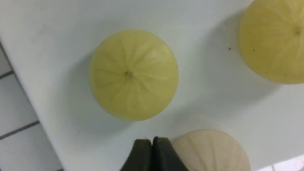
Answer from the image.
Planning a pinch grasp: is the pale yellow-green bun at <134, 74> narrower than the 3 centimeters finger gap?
No
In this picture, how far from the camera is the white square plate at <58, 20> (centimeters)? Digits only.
20.0
